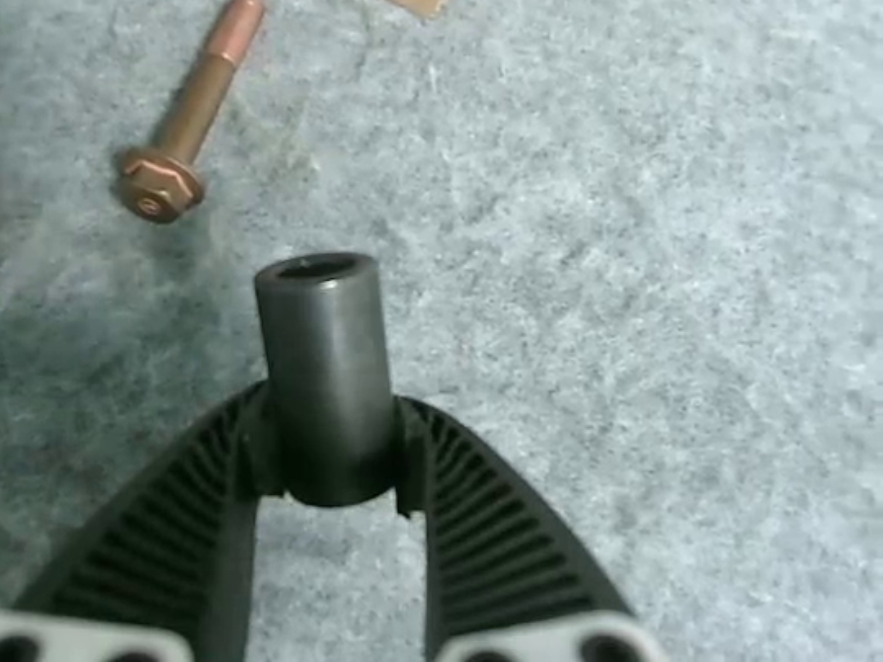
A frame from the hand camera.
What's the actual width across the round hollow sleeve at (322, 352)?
Approximately 1.9 cm
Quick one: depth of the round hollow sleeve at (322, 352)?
Approximately 11.0 cm
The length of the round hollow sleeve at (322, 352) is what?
Approximately 4.0 cm
